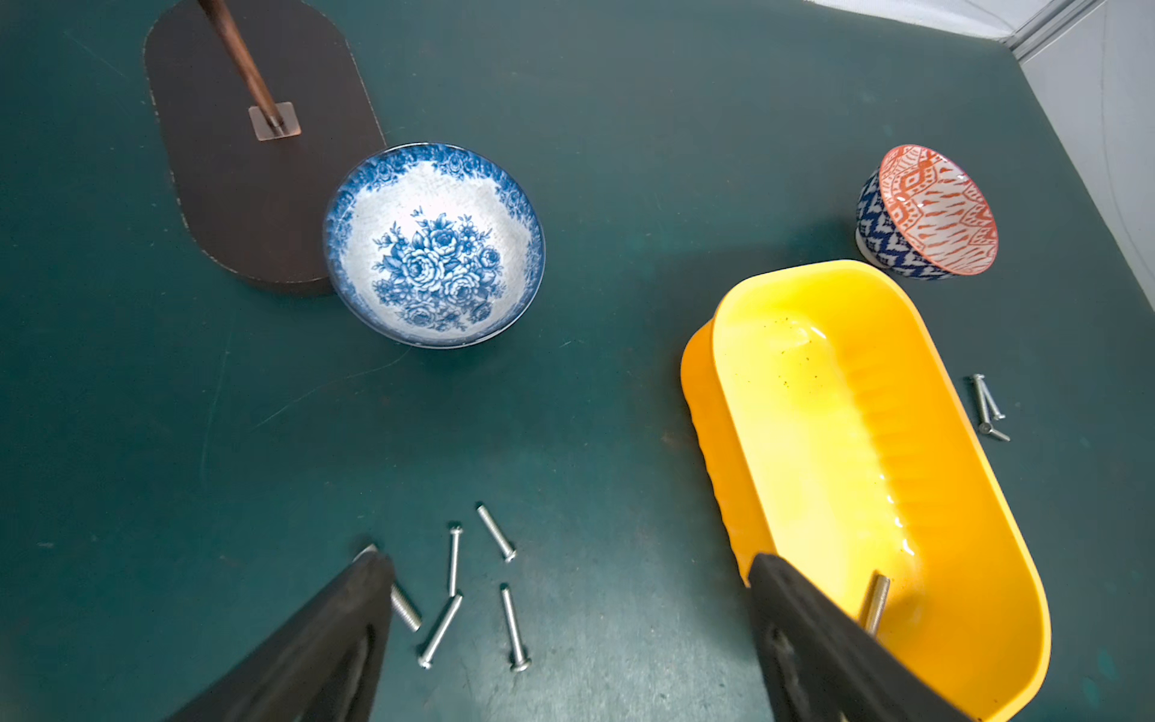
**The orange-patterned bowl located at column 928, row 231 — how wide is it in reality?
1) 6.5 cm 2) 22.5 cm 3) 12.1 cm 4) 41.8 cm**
3

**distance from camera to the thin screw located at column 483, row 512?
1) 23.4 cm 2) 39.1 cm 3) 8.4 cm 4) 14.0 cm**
1

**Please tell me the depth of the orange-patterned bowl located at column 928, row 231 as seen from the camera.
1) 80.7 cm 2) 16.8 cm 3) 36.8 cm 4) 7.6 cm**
3

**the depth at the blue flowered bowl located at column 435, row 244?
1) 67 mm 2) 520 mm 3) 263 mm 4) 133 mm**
3

